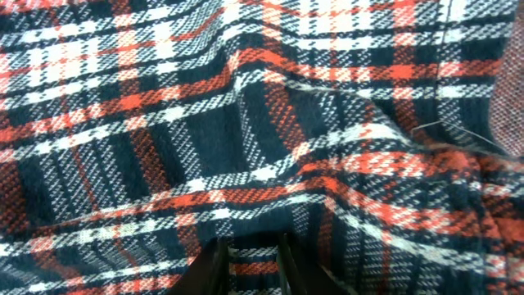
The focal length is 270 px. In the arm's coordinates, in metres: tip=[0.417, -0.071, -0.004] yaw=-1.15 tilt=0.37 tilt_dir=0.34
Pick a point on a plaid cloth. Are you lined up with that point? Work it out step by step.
Plaid cloth: pixel (210, 118)
Going straight down, the gripper lands at: (258, 244)
Offset right in the image ≈ -0.016 m
Offset up in the image ≈ 0.045 m
Image right, in the arm's axes = (cos(yaw), sin(yaw)) = (cos(-1.15), sin(-1.15)) = (0.408, -0.913)
Image up, in the arm's axes = (-sin(yaw), cos(yaw)) = (0.913, 0.408)
Move = offset right * image right + offset up * image up = -0.016 * (0.408, -0.913) + 0.045 * (0.913, 0.408) = (0.035, 0.033) m
Goal = tip + move = (0.417, -0.071) + (0.035, 0.033) = (0.452, -0.038) m
Length of the move = sqrt(0.035^2 + 0.033^2) = 0.048 m
Lined up (within 0.02 m)? 0.048 >= 0.02, so no
